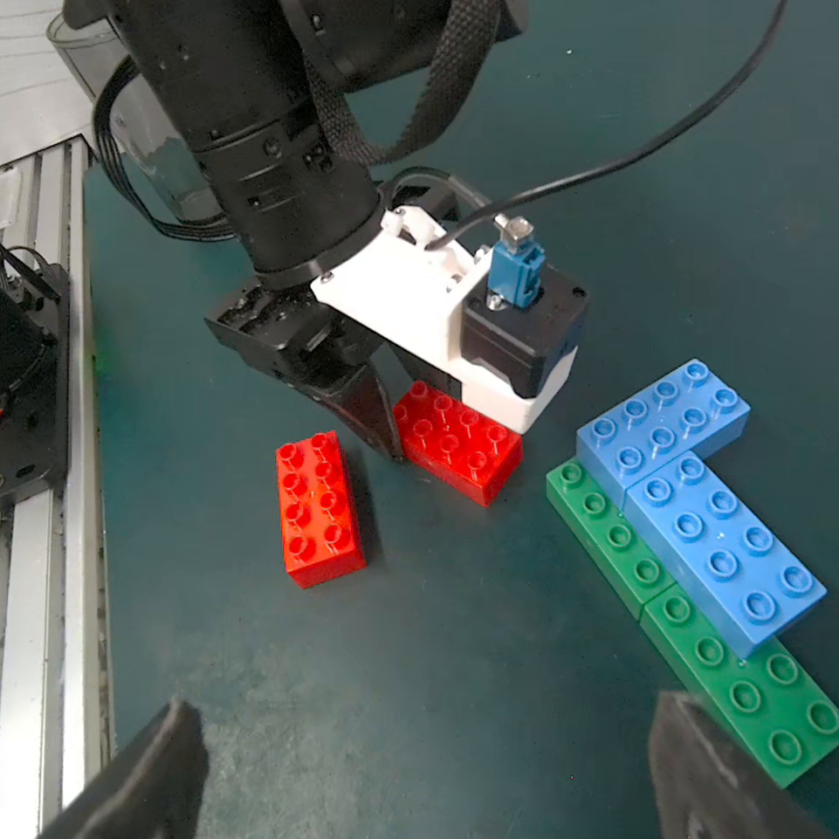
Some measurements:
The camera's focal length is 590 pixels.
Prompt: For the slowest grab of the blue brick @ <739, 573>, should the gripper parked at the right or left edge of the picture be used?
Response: Left.

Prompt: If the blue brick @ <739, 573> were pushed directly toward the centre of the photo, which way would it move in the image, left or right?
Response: Left.

